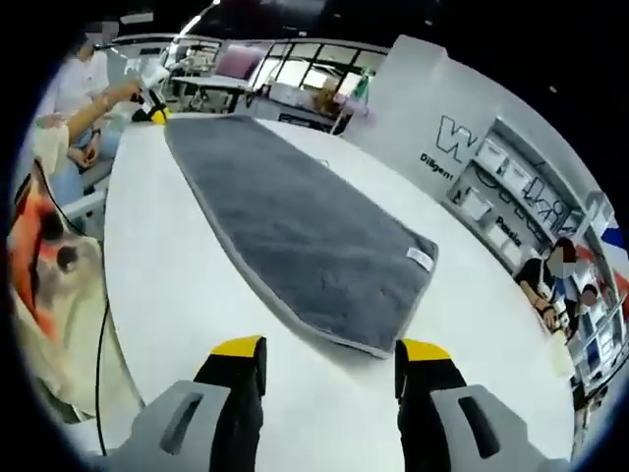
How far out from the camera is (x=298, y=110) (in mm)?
2052

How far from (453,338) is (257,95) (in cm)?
290.2

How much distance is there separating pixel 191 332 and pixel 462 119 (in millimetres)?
2973

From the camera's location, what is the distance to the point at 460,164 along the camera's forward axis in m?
2.033

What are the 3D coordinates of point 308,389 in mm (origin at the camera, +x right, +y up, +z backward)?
(-13, -102, -122)

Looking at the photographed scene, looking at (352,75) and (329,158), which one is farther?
(352,75)

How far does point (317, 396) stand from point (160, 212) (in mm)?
234

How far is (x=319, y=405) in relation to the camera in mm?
115

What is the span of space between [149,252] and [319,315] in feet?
0.550

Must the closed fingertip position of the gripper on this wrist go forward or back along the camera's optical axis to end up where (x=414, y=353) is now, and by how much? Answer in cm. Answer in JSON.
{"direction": "back", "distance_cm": 4.4}

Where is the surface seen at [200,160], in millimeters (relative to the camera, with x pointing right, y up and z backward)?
(-212, 143, -283)

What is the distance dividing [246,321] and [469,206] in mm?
2309

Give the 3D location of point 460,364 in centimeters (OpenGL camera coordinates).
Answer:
(17.1, -15.1, -19.2)

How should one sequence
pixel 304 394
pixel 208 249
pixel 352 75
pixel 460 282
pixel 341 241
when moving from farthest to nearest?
pixel 352 75, pixel 460 282, pixel 341 241, pixel 208 249, pixel 304 394

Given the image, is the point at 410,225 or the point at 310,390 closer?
the point at 310,390

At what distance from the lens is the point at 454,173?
2.113 meters

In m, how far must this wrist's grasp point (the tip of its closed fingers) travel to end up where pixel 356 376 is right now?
0.055

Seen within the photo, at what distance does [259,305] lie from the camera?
16.0 cm

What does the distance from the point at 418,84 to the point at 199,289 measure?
3.055 m

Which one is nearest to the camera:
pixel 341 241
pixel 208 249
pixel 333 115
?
pixel 208 249

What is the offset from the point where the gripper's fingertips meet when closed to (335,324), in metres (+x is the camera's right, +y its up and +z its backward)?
(-0.003, -0.014, -0.045)

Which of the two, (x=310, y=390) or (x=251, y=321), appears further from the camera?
(x=251, y=321)

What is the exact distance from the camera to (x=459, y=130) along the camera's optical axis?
190.0 centimetres

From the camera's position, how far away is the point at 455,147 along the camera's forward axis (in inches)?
79.05

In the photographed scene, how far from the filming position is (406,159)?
2.426 m

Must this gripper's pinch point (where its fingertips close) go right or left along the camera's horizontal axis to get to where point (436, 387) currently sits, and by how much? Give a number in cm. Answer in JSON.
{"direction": "right", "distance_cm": 3.4}

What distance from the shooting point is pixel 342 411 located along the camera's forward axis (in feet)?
0.380
